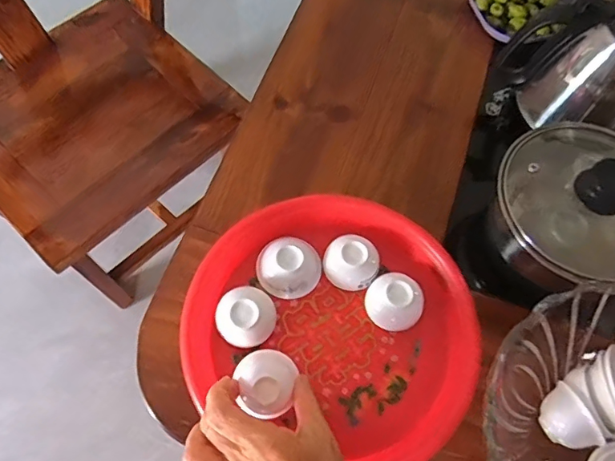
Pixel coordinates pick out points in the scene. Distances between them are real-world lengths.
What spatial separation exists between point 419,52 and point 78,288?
0.917 m

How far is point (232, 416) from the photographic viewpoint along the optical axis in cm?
32.9

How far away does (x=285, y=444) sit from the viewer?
328 millimetres

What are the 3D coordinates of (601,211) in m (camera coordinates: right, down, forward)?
(0.244, -0.016, 0.418)

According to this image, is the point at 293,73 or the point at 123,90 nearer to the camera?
the point at 293,73

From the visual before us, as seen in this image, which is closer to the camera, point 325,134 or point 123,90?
point 325,134

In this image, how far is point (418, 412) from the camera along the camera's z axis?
433mm

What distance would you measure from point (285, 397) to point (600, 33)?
1.423 ft

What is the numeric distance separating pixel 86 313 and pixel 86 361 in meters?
0.107

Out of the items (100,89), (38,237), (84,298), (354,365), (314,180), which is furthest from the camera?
(84,298)

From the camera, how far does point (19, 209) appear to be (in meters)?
0.867

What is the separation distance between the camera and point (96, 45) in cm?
101.9

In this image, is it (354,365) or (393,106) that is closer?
(354,365)

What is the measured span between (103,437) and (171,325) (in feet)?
2.517

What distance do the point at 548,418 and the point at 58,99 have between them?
967mm

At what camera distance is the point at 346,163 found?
55.8cm

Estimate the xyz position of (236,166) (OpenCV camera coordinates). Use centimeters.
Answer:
(-7.4, -6.8, 53.8)

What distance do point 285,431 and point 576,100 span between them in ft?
1.391

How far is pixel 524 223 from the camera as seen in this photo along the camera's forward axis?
45.2 centimetres

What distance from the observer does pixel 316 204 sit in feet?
1.658

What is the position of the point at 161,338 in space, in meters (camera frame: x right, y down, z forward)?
(-0.134, 0.099, 0.466)

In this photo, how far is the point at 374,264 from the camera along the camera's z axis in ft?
1.607

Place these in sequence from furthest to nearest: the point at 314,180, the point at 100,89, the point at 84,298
1. the point at 84,298
2. the point at 100,89
3. the point at 314,180
